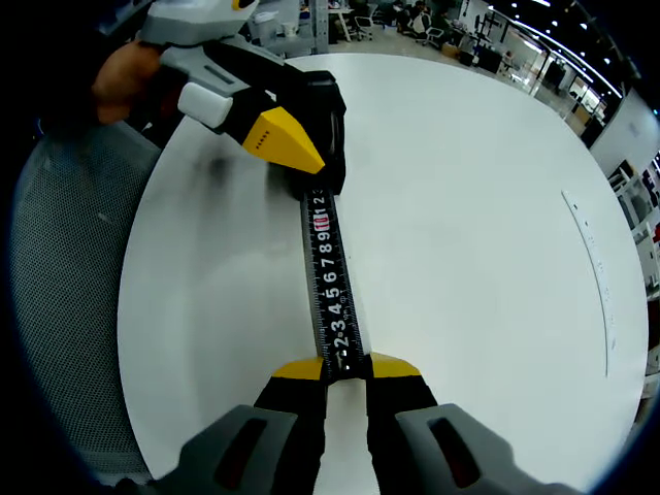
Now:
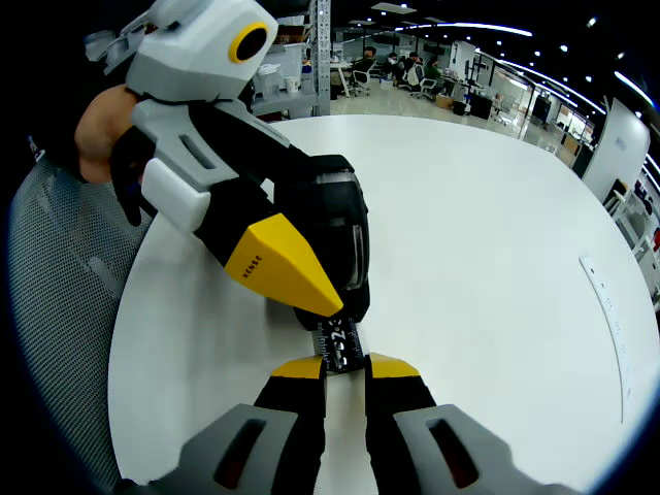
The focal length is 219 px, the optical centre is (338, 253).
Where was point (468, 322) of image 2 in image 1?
[442, 212]
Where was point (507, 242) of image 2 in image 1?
[487, 162]
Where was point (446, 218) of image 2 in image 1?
[427, 134]
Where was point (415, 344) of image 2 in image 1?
[392, 221]
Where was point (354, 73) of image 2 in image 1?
[356, 19]
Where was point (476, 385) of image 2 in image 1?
[451, 266]
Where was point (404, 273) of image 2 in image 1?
[385, 169]
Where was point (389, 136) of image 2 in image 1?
[382, 71]
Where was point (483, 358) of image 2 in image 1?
[457, 244]
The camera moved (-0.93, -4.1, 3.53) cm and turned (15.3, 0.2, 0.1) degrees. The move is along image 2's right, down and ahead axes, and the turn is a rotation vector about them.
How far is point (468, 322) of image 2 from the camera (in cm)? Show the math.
In image 1: (442, 212)
Lens distortion: too large to triangulate
Depth by eye ≈ 13.8 cm
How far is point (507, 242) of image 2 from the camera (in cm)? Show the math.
In image 1: (487, 162)
Lens distortion: too large to triangulate
Depth by eye ≈ 18.8 cm
